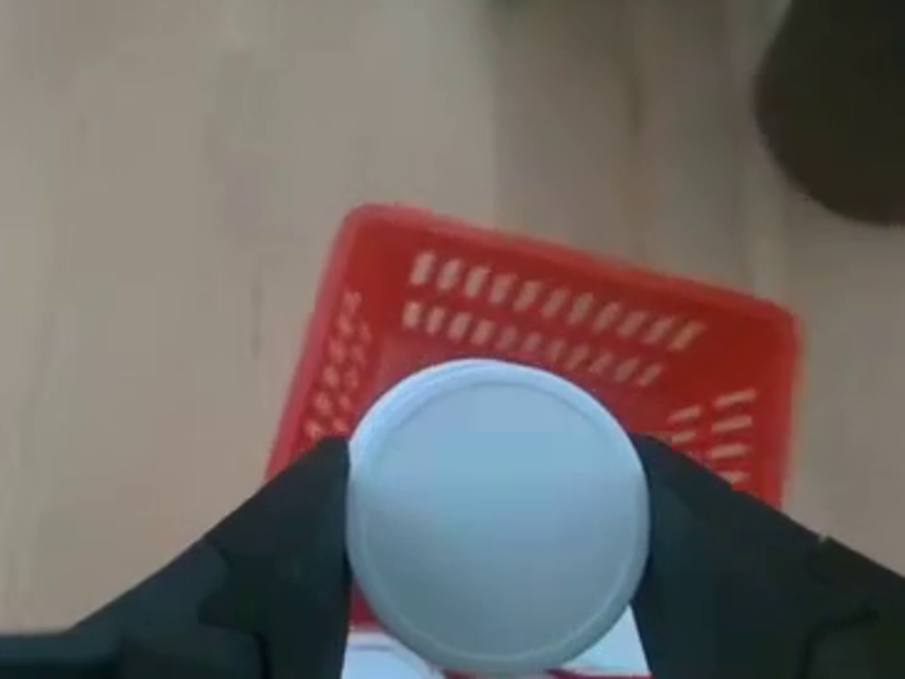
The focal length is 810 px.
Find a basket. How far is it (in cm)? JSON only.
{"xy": [440, 291], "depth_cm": 21.5}
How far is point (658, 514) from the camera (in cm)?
8.8
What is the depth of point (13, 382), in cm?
23.7
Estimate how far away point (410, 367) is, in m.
0.241
